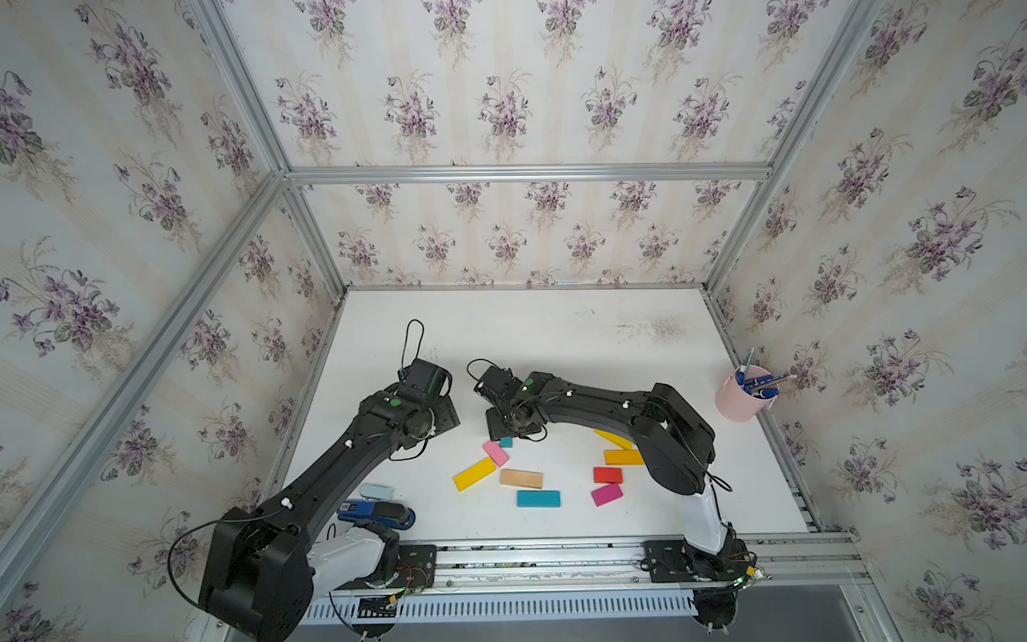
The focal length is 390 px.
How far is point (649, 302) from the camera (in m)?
1.217
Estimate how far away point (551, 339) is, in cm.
109.5
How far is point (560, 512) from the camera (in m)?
0.817
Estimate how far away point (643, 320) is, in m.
1.152
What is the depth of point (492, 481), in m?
0.853
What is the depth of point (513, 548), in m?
0.782
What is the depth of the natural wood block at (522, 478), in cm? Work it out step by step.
Opposite edges: (500, 476), (543, 481)
Actual span ≈ 9.4 cm
Span in the image = √((543 - 500)² + (481 - 476)²) = 43 px
Distance from the camera = focal length · actual span / span in the image = 390 · 9.4 / 43 = 85.3 cm
